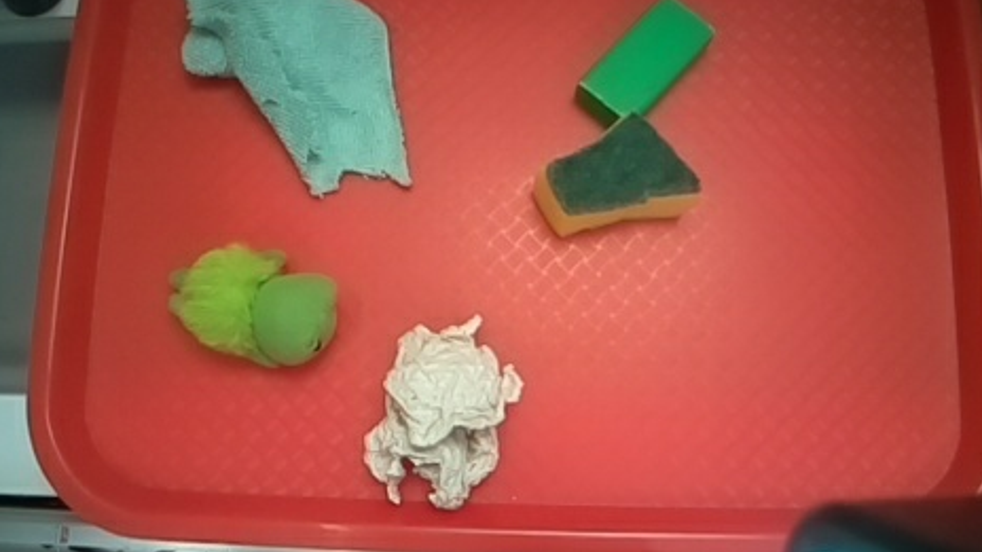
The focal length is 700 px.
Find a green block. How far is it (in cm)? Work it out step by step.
Pixel: (644, 56)
Edge pixels: (596, 114), (692, 13)
Span in pixels = sqrt((692 - 596)**2 + (114 - 13)**2) = 139 px
Physical span ~ 6.0 cm
Distance = focal length * physical span / span in pixels = 700 * 6.0 / 139 = 30.2 cm
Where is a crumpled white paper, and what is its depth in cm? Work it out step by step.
Pixel: (441, 411)
Edge pixels: (421, 478), (476, 318)
Span in pixels = sqrt((476 - 421)**2 + (478 - 318)**2) = 169 px
Physical span ~ 6.4 cm
Distance = focal length * physical span / span in pixels = 700 * 6.4 / 169 = 26.5 cm
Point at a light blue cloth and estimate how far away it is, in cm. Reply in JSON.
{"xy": [301, 68], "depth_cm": 28.7}
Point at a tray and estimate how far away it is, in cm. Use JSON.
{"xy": [811, 426], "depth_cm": 28.0}
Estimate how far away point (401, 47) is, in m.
0.299
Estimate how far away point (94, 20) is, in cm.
29.3
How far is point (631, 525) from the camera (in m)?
0.265
